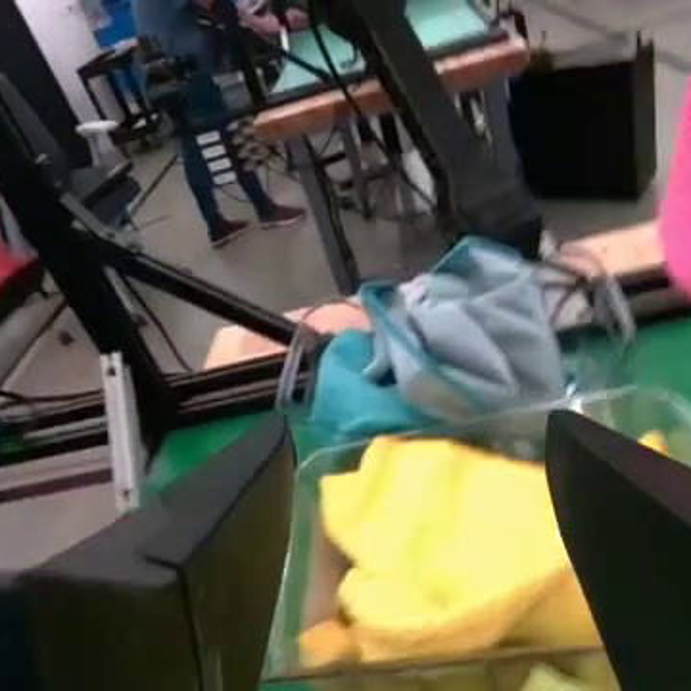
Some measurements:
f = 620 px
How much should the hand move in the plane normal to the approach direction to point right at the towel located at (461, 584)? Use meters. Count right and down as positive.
[0.035, 0.140]
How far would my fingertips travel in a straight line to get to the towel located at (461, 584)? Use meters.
0.192
